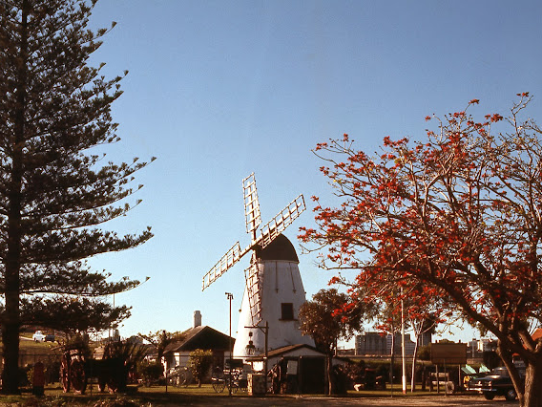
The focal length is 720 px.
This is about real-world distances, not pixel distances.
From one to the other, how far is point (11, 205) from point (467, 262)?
77.1ft

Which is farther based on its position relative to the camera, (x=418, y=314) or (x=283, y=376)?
(x=283, y=376)

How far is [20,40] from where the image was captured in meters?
34.4

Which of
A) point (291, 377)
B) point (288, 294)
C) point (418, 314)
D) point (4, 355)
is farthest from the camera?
point (288, 294)

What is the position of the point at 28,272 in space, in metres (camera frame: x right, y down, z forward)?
(-11.43, 3.26, 33.85)

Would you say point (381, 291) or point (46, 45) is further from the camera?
point (46, 45)

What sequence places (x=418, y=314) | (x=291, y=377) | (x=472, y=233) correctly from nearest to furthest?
(x=472, y=233) < (x=418, y=314) < (x=291, y=377)

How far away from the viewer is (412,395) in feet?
120

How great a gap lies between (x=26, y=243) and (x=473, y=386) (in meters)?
22.4

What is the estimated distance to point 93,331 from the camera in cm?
3399

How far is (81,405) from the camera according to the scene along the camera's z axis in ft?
82.7

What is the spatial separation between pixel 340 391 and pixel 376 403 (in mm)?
9262

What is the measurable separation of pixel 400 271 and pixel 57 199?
71.8ft

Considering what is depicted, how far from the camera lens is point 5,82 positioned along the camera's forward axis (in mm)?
33527

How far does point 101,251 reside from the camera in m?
34.7

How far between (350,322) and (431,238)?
24.7m

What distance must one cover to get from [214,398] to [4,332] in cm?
1048

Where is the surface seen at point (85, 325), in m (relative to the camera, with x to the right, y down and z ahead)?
(-8.48, 5.56, 32.92)

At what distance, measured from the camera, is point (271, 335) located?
5079 centimetres

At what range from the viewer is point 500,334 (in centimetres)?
1736

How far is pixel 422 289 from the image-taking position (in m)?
18.6

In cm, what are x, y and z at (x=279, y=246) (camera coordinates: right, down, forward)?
(59, 315, 5245)

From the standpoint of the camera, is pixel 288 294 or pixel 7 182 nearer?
pixel 7 182
